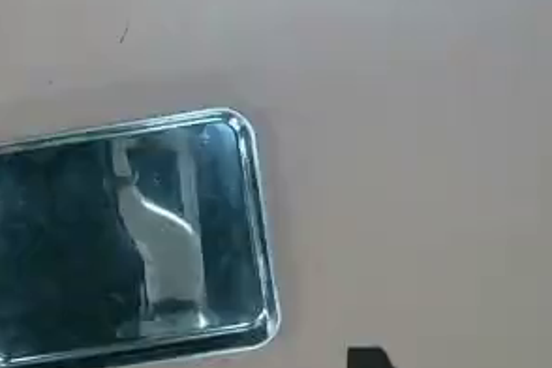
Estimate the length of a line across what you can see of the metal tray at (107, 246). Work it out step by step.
Physical span ≈ 20.3 cm
Edge pixels: (90, 131), (124, 365)
Span in the image = √((124 - 90)² + (365 - 131)²) = 236 px
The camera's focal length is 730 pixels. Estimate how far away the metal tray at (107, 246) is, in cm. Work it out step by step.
Depth = focal length · physical span / span in the image = 730 · 20.3 / 236 = 62.8 cm
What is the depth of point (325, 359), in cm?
62.4
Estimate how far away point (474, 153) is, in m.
0.608
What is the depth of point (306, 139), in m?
0.608
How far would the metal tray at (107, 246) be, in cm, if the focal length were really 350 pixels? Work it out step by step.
Depth = focal length · physical span / span in the image = 350 · 20.3 / 236 = 30.1 cm
